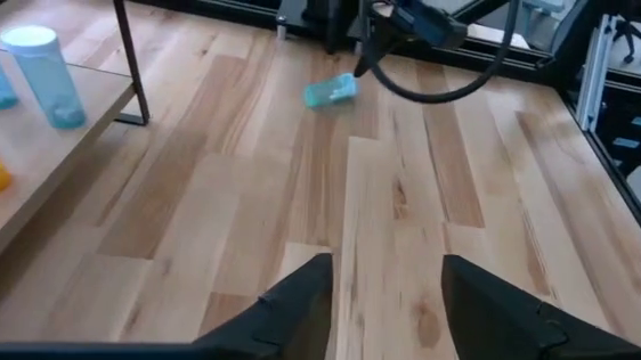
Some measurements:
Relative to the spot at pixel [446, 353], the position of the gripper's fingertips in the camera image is higher.
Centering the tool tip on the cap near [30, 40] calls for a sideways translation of 206 millimeters to the left.
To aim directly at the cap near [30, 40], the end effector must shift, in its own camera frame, up.
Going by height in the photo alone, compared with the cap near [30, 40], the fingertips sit lower.
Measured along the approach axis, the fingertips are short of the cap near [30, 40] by 140 millimeters.
